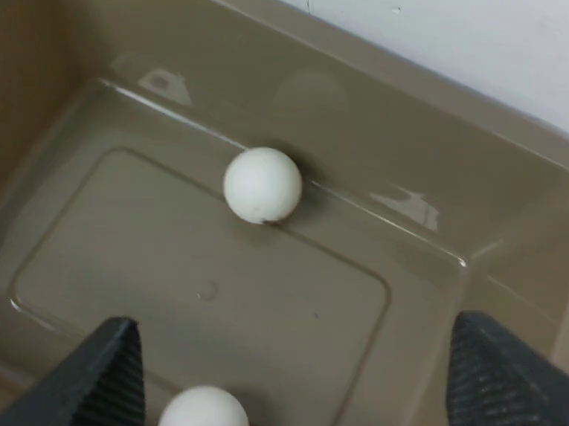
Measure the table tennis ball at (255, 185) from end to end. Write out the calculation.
True size ≈ 4.0 cm
Opposite edges: (223, 185), (301, 185)
Size in pixels = 301 - 223 = 78 px
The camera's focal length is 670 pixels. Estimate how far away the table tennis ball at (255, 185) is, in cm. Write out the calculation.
Distance from the camera = focal length · true size / size in pixels = 670 · 4.0 / 78 = 34.4 cm
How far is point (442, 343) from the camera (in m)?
0.35
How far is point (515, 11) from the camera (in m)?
0.27
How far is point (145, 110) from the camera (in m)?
0.39
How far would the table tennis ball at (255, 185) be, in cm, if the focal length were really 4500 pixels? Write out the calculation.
Distance from the camera = focal length · true size / size in pixels = 4500 · 4.0 / 78 = 230.8 cm
